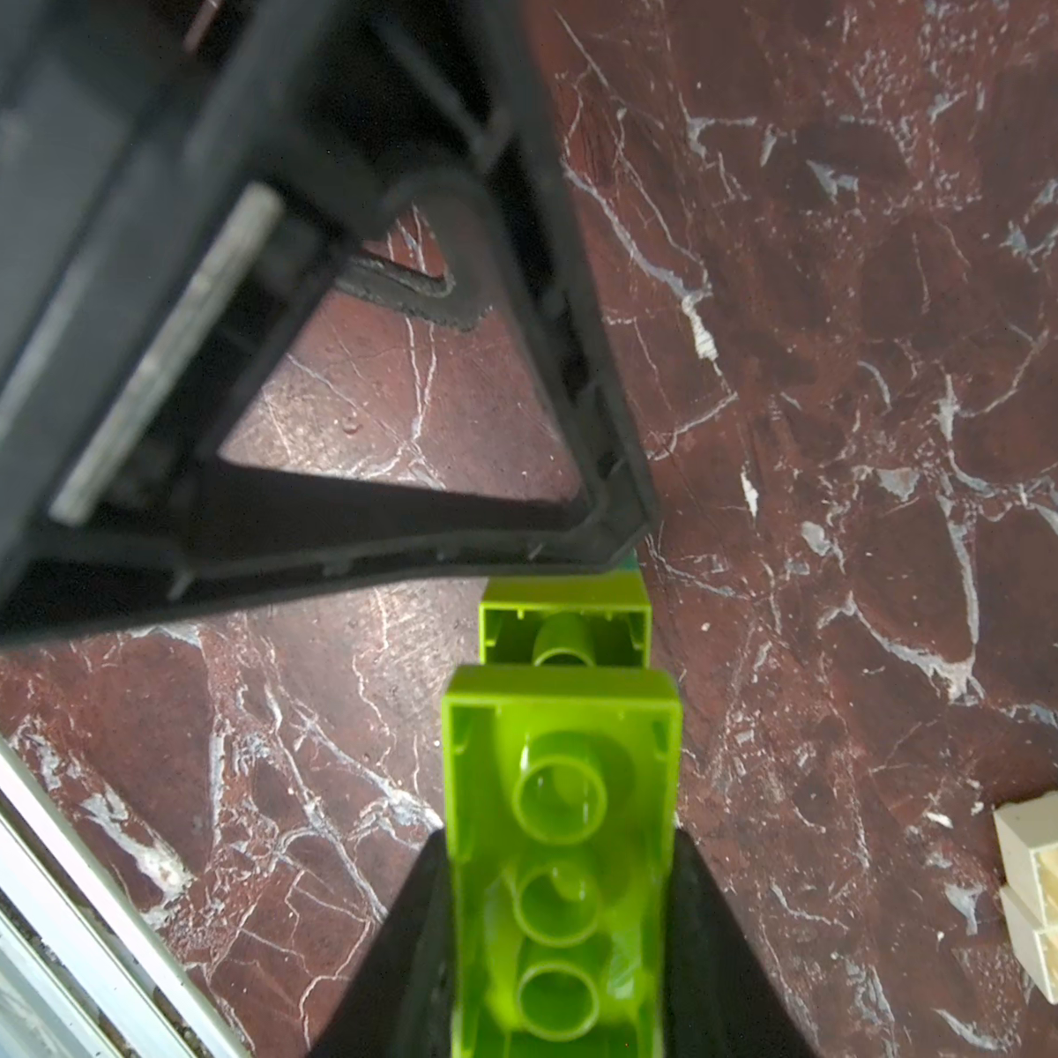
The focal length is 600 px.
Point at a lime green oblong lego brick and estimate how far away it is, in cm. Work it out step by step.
Location: (560, 740)
Edges: (451, 861), (671, 861)
Size in the image = 671 − 451 = 220 px
Actual size ≈ 3.0 cm
Distance from the camera = focal length × actual size ÷ size in the image = 600 × 3.0 ÷ 220 = 8.2 cm
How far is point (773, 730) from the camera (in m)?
0.223
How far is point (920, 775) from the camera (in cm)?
22.5
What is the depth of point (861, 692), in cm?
21.8
